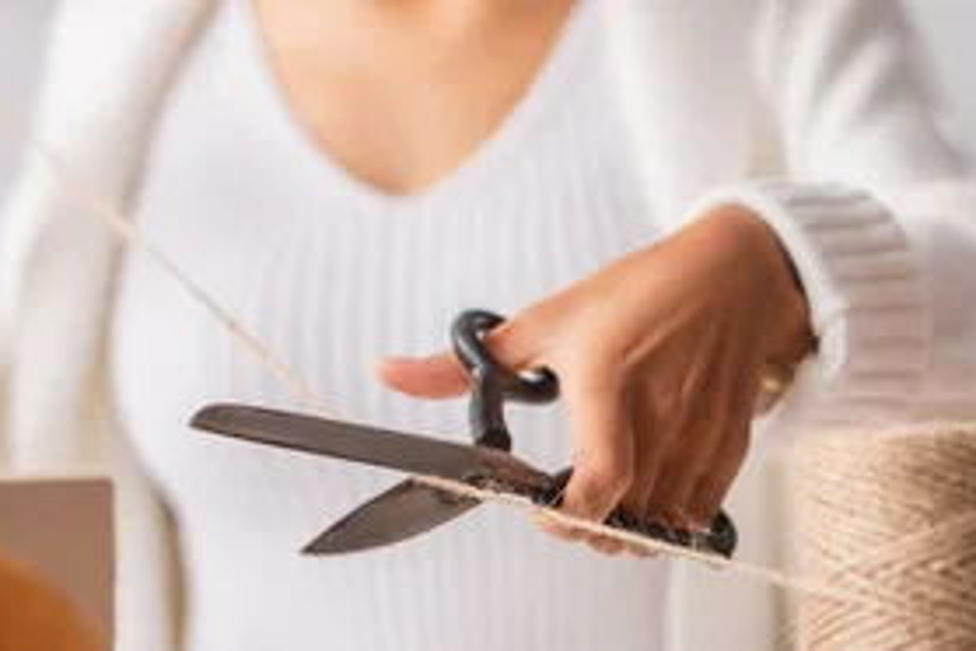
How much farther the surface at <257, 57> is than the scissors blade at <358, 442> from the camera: 1 foot.
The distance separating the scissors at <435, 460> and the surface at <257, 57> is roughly 1 foot.
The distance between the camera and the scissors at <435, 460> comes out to 4 feet.
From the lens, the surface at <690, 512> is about 4 feet away.
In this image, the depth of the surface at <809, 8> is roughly 5 feet.
